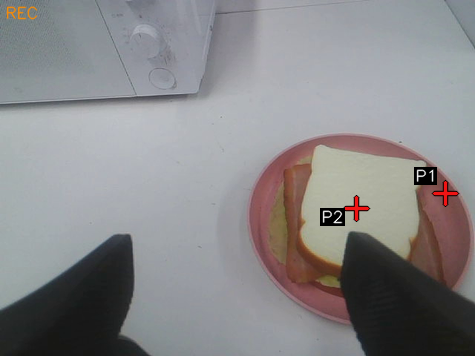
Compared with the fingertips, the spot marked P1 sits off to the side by twenty-one centimetres to the right.
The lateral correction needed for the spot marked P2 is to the right.
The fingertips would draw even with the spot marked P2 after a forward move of twenty centimetres.
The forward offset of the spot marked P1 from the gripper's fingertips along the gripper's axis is twenty-three centimetres.
